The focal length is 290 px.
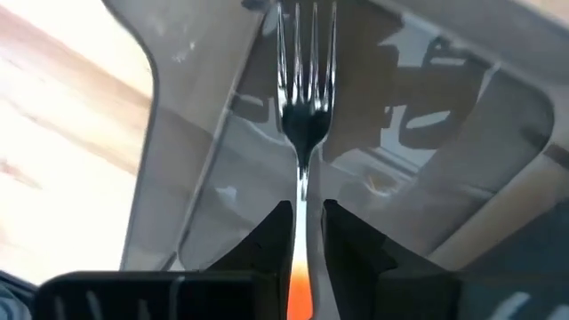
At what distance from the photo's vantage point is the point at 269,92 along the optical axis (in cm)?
12.0

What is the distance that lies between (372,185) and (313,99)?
0.167 ft

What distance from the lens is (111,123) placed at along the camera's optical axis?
138 mm

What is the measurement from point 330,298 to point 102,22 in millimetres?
183

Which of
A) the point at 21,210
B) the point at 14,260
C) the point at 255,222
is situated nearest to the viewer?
the point at 255,222

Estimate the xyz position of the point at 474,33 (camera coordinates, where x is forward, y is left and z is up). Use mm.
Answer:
(98, -66, 44)

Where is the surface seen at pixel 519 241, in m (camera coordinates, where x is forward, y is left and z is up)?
(0.138, -0.114, -0.038)

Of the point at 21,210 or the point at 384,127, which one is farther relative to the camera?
the point at 21,210

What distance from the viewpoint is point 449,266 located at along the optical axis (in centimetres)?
15.1

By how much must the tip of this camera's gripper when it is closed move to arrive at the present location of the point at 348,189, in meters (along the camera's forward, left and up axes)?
(0.028, -0.020, 0.005)

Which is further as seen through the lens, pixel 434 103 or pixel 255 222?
pixel 255 222

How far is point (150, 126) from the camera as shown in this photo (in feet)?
0.444

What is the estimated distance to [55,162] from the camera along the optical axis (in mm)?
155

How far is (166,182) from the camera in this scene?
15.1cm

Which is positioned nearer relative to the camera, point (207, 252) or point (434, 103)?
point (434, 103)

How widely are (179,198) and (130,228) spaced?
0.045 meters

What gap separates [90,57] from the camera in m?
0.123

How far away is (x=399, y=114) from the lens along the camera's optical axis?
0.383ft

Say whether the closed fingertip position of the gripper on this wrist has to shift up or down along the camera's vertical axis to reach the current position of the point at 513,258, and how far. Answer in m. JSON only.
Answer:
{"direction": "down", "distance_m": 0.030}

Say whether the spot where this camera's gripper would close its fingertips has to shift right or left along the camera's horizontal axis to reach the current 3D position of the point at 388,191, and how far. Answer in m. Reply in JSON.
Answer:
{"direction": "right", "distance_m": 0.039}

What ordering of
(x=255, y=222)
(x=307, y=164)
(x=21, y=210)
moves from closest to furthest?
1. (x=307, y=164)
2. (x=255, y=222)
3. (x=21, y=210)

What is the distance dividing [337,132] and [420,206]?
55 millimetres

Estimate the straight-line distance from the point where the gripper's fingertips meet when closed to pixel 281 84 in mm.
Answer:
50

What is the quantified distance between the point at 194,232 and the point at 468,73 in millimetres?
153

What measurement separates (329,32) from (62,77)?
120 mm

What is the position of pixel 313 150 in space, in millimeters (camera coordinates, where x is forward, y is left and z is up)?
(122, -13, 5)

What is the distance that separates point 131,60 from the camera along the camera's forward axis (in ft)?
0.397
